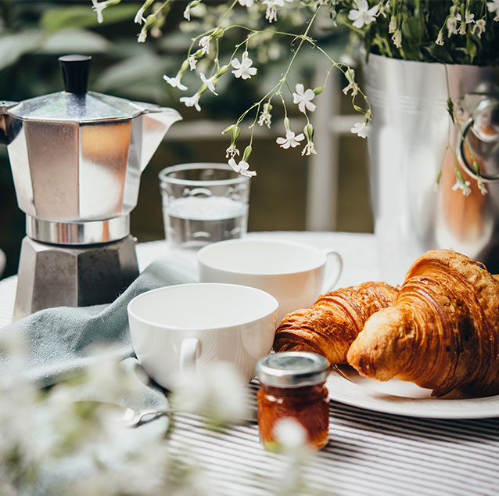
Query: For this image, is the camera closer to the metal coffee pot lid at (76, 98) or not, when compared with the glass jam jar at (293, 395)? True or false?
Result: False.
Query: depth of the drinking glass at (203, 204)
Report lengths in inches. Reply in plain English.
Result: It's roughly 39.6 inches from the lens.
Query: how far between the metal coffee pot lid at (76, 98) and the golden flaky croissant at (333, 320)
Report lengths in inches. Reply in plain English.
Result: Close to 9.8 inches.
Query: Which one is less deep in the scene, the golden flaky croissant at (333, 320) or the jar metal lid at (292, 369)? Reply in plain English.
Result: The jar metal lid, I think.
Query: How much distance separates the camera from the white ceramic cup at (201, 328), in inches? Reply in plain English.
Result: Looks like 27.5 inches.
Query: Could you estimate how far the spot at (44, 146) is from the camera, in inches? Reply in plain English.
Result: It's roughly 32.2 inches from the lens.
